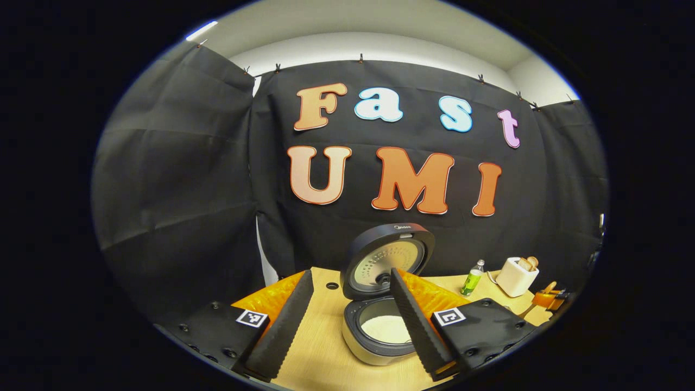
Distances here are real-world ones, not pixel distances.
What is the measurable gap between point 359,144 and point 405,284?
0.747 m

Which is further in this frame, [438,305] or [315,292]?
[315,292]

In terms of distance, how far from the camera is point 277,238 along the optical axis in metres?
1.022

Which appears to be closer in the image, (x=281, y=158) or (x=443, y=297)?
(x=443, y=297)

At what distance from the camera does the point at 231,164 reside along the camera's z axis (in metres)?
0.753

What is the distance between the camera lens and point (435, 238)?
0.762 metres

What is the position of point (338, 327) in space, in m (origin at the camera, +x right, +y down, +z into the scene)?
(-0.028, 0.489, 0.423)

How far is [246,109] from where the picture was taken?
2.682 feet

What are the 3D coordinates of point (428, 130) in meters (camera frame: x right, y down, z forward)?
(0.391, -0.369, 0.706)

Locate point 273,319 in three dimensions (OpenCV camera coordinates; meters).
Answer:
(-0.041, 0.078, 0.068)

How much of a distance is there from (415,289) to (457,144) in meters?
0.841

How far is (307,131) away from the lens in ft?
2.696

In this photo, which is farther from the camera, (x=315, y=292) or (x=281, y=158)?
(x=281, y=158)

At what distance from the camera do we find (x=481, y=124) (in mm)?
637

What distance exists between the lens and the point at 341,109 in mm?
781

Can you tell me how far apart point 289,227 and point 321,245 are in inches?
9.62

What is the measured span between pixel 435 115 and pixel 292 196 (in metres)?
0.899

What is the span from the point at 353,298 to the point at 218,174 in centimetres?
81.8

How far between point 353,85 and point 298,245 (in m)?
1.113

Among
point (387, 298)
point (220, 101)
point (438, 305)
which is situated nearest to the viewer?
point (438, 305)

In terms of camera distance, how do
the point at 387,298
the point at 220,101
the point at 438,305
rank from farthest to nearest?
the point at 220,101, the point at 387,298, the point at 438,305

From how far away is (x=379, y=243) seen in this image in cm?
31.9

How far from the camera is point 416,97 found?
696 millimetres
